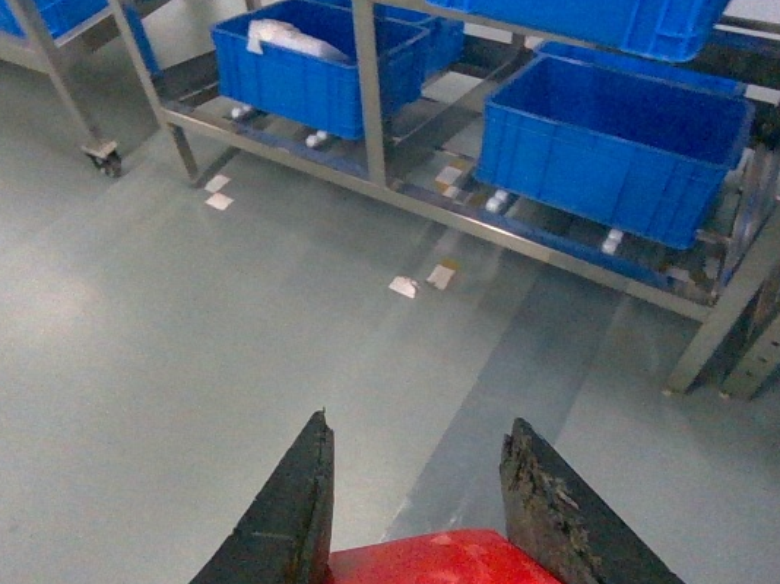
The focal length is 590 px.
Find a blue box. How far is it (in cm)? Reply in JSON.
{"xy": [628, 152], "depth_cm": 97.7}
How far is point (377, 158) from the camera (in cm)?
113.2
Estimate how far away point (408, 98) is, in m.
1.42
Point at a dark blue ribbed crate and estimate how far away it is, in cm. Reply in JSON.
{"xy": [307, 89], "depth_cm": 127.7}
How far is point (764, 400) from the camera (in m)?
1.12
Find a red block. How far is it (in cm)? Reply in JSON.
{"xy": [453, 583], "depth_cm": 7.7}
